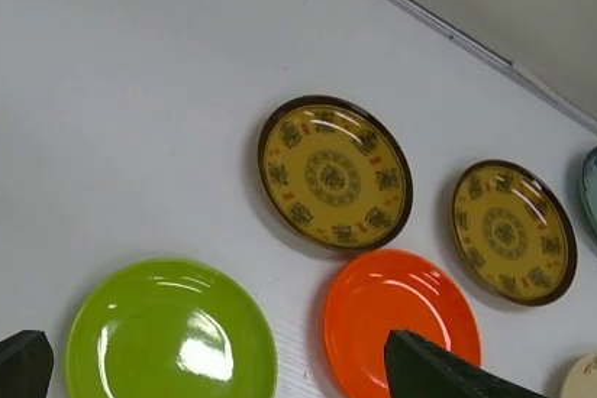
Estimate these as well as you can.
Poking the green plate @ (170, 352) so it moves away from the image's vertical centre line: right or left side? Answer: Right
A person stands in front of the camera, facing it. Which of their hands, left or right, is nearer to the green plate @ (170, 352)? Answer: Right
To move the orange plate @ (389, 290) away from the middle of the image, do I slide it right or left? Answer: Right
